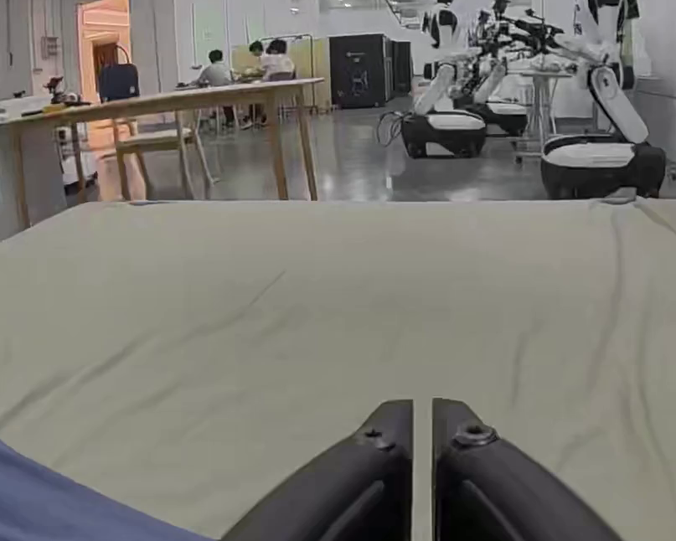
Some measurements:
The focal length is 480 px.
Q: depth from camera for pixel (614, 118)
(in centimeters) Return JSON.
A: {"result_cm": 217.0}
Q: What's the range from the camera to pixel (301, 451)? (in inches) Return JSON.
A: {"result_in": 16.2}
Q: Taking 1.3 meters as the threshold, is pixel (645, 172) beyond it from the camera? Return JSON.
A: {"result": true}
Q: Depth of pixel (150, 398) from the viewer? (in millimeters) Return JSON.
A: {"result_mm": 495}
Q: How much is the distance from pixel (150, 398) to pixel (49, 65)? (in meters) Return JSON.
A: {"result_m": 8.182}
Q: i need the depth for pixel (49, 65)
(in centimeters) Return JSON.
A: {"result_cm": 643.3}
